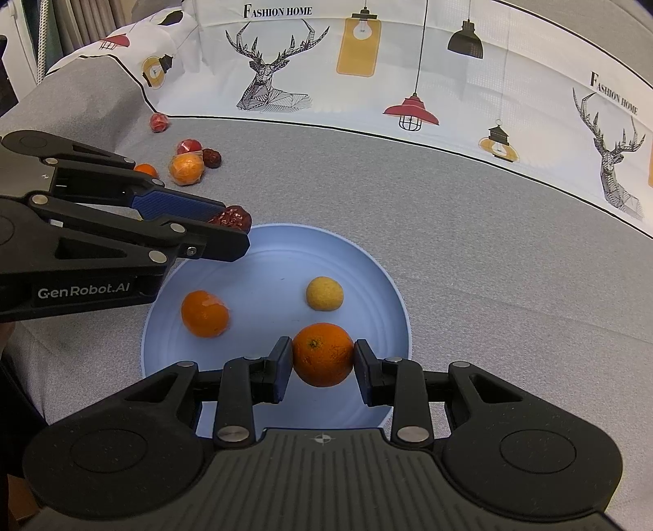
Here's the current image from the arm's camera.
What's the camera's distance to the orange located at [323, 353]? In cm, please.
14 centimeters
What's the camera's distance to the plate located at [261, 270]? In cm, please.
26 centimeters
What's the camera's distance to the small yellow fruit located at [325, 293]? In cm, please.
23 centimeters
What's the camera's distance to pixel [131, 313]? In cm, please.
24 centimeters
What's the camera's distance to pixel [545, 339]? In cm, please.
22 centimeters
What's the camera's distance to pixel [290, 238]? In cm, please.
26 centimeters
